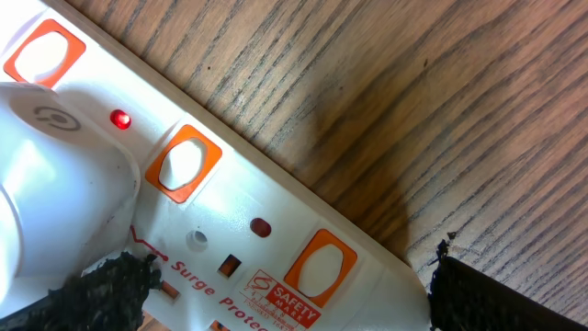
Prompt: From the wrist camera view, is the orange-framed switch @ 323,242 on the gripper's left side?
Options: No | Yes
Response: No

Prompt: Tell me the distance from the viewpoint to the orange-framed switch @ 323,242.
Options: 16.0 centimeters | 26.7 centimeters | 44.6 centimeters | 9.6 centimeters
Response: 9.6 centimeters

